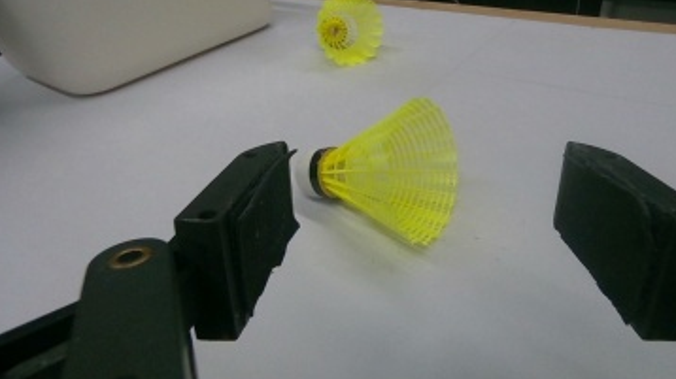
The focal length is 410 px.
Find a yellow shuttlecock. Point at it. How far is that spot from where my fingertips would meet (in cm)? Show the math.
Where the fingertips would meet: pixel (424, 182), depth ≈ 11.2 cm
Yellow shuttlecock: pixel (388, 172), depth ≈ 19.3 cm
Forward = object depth − fingertip depth = 19.3 − 11.2 = 8.1 cm
Right of the fingertips ≈ -1.1 cm
Down from the fingertips ≈ 0.0 cm
Total distance = √(forward² + right² + down²) = √(8.1² + (-1.1)² + 0.0²) = 8.2 cm
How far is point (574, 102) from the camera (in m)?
0.287
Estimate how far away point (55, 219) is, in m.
0.224
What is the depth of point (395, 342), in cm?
15.0
